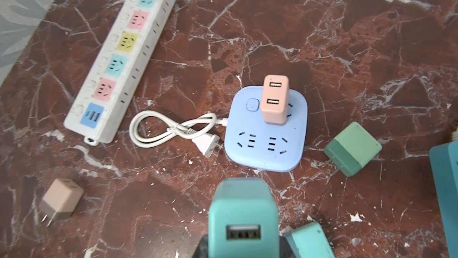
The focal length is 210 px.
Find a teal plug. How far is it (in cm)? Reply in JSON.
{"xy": [243, 237], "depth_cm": 7.7}
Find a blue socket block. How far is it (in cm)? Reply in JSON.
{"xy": [94, 110], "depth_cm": 33.2}
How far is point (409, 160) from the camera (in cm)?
24.2
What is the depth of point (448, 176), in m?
0.211
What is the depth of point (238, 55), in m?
0.333
